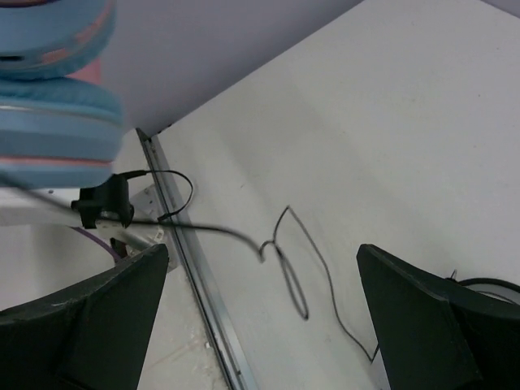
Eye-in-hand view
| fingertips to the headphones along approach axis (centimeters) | 3.9 |
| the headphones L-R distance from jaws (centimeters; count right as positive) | -9.1 |
